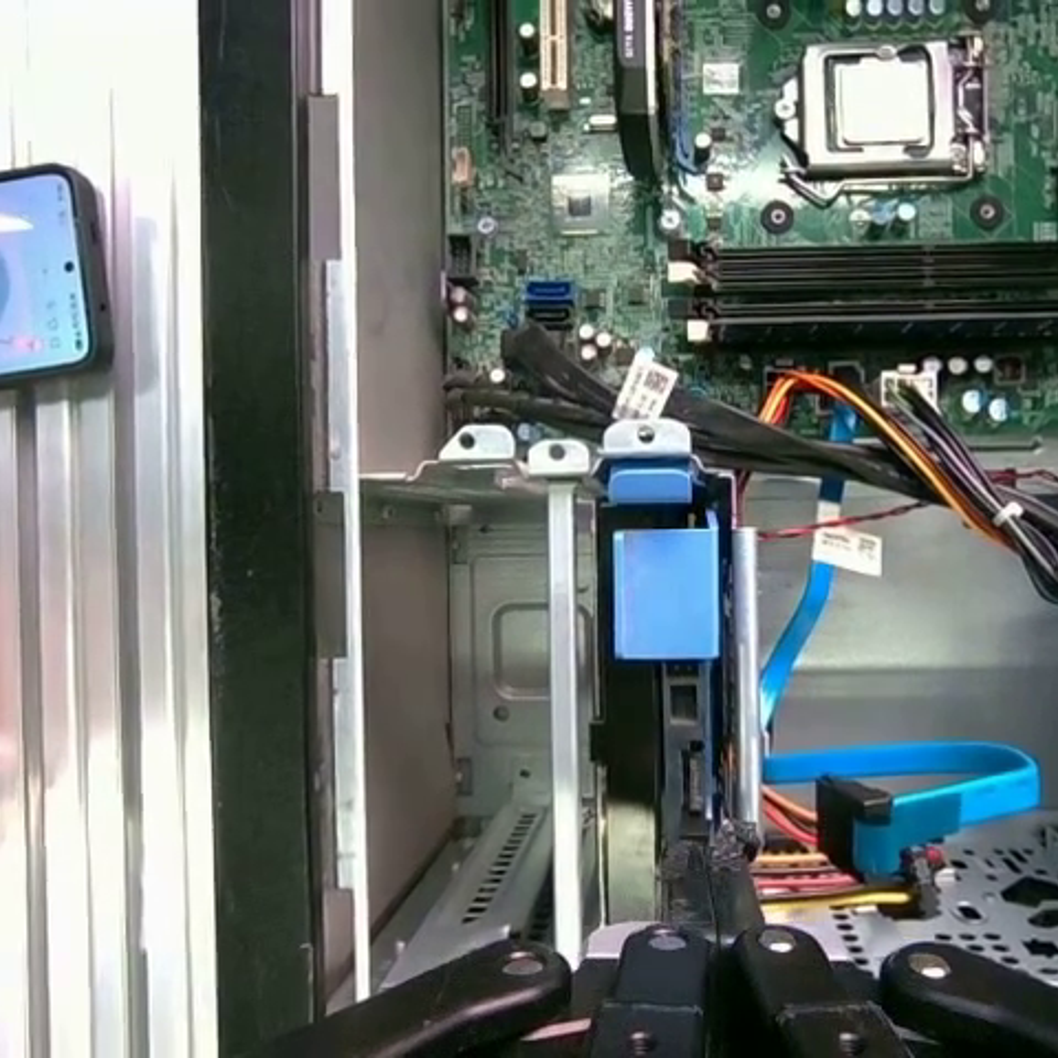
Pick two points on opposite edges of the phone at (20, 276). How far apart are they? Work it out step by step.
Real size ≈ 7.8 cm
Endpoints: (10, 171), (31, 377)
Apparent size = sqrt((31 - 10)^2 + (377 - 171)^2) = 207 px
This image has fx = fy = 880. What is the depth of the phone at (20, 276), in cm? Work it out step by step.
Depth = focal length * real size / apparent size = 880 * 7.8 / 207 = 33.2 cm
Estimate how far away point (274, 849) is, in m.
0.161
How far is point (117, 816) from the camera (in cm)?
34.1
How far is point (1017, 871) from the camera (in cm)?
29.4
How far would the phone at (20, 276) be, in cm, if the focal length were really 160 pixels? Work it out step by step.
Depth = focal length * real size / apparent size = 160 * 7.8 / 207 = 6.0 cm
